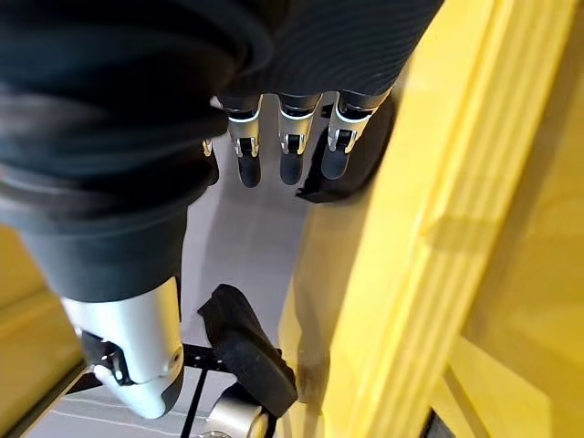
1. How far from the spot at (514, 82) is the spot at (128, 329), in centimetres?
19.0 centimetres
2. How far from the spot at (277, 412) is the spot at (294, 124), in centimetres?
26.2 centimetres
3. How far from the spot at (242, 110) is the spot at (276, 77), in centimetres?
6.8 centimetres
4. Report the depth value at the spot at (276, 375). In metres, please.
0.267 metres
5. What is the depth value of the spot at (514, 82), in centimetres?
13.7 centimetres
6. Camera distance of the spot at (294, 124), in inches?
6.1 inches
